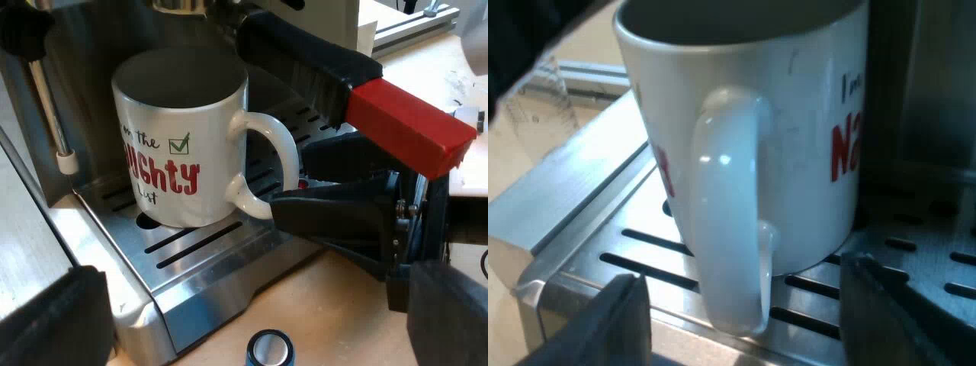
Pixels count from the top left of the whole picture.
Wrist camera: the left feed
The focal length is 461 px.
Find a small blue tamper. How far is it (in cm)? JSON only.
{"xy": [269, 350], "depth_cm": 23.7}
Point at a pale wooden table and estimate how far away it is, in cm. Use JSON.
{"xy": [343, 305], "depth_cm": 34.0}
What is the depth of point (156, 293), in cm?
27.6
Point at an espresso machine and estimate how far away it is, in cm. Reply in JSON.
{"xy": [87, 130], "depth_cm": 31.4}
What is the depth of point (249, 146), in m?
0.386
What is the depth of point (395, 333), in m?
0.324
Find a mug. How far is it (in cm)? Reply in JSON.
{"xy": [179, 137], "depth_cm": 26.2}
